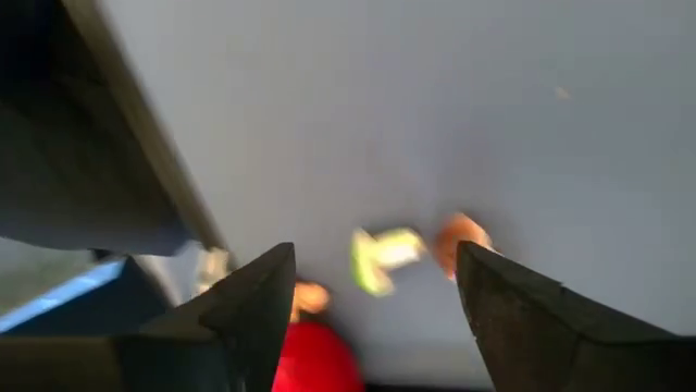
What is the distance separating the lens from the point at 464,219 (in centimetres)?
15.4

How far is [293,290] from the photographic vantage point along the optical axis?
9.5 centimetres

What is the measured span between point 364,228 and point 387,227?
0.013 meters

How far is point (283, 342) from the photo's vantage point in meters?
0.088

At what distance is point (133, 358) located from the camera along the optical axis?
0.039 m

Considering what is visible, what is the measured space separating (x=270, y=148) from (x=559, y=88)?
0.131 metres

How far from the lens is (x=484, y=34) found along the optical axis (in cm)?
12.4

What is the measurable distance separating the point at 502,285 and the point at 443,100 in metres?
0.081

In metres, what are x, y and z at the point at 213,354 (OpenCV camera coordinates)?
(-0.021, 0.025, 0.055)

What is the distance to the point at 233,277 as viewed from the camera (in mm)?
79

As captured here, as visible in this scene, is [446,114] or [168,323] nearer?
[168,323]

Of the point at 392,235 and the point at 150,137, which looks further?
the point at 150,137

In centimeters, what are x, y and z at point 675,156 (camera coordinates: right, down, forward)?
(10.6, -1.3, 11.4)

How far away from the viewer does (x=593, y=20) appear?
0.360 feet

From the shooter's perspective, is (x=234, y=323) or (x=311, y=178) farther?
(x=311, y=178)

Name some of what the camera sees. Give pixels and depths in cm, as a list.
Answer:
- red strawberry (312, 362): 17.6 cm

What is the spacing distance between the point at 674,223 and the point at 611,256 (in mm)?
22

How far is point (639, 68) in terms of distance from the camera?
0.109 meters
